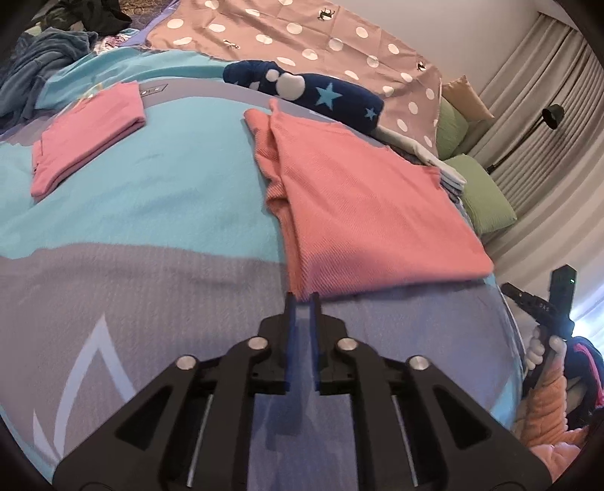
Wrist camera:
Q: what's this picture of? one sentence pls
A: A wrist or gripper camera view of a bed with a coral garment lying partly folded in front of the open gripper jaws.
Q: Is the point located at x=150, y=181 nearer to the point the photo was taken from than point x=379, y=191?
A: yes
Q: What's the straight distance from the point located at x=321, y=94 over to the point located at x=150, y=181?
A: 384 millimetres
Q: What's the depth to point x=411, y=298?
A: 185 millimetres
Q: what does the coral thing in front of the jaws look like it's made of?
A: Ribbed or knit fabric
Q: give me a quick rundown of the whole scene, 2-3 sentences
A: A bed with blue and grey bedding fills most of the view, with a coral garment laid near the middle and a smaller folded pink cloth to the left. Behind them are a navy item with stars, a polka-dot fabric and some green pillows, with curtains on the right. Black gripper jaws show at the bottom, and another dark gripper-like device is held by a hand at the right edge.
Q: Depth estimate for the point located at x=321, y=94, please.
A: 401 millimetres
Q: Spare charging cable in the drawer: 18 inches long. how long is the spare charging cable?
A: 18 inches
